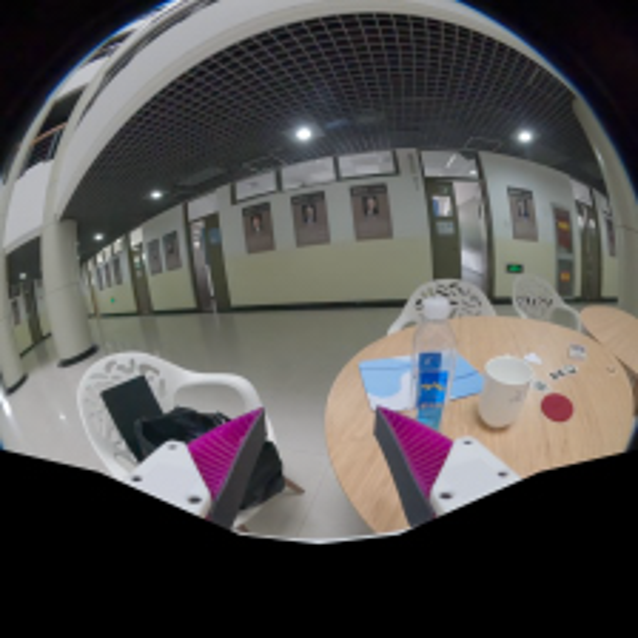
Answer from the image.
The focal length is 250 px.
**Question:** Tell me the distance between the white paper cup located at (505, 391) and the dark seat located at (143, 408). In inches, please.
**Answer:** About 39.2in.

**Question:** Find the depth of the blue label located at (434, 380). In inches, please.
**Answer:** About 11.3in.

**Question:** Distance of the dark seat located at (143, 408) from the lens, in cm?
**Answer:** About 66.9cm.

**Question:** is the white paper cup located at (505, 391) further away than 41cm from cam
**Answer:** No.

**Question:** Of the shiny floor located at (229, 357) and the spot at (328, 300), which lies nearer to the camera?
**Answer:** The shiny floor located at (229, 357).

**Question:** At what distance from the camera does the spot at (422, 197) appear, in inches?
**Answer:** About 130.9in.

